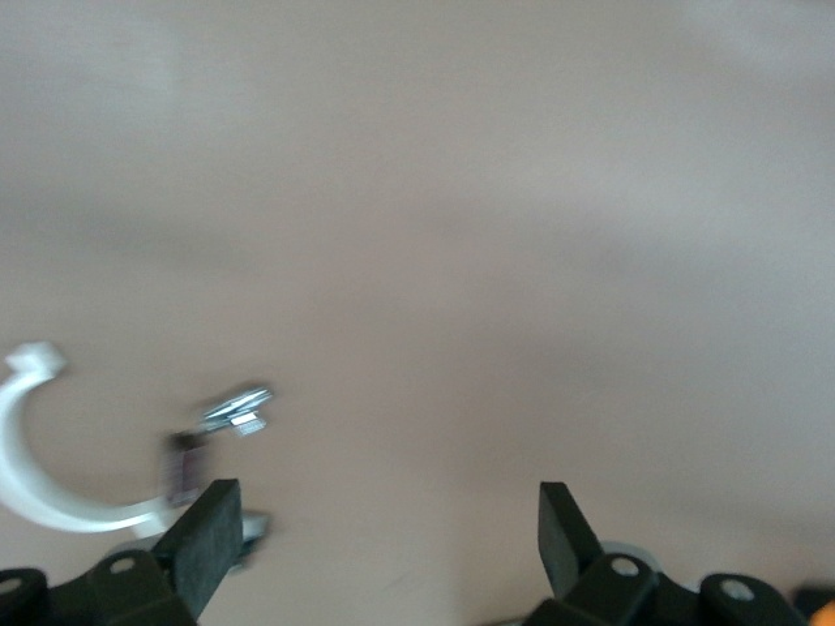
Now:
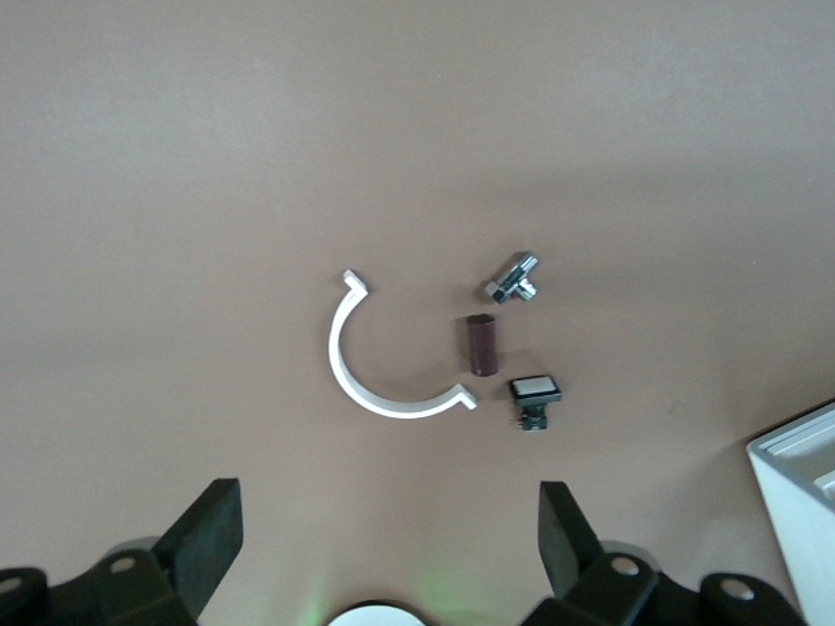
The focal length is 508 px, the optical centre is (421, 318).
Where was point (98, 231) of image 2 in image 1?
out of view
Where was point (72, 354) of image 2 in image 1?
out of view
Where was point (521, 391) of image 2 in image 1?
hidden
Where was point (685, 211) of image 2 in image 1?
[451, 389]
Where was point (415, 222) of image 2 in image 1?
[137, 313]
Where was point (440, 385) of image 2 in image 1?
[134, 493]
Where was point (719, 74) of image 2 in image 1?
[515, 264]
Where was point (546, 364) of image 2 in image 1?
[264, 502]
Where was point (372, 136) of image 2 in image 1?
[101, 204]
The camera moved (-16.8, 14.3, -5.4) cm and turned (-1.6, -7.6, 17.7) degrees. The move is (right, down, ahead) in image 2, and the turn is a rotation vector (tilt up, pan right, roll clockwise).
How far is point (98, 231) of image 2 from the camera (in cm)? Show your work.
Match in image 1: out of view, so can't triangulate
Depth by eye: about 48.4 cm
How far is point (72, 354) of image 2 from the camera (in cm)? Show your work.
Match in image 1: out of view, so can't triangulate
Depth by eye: about 52.1 cm
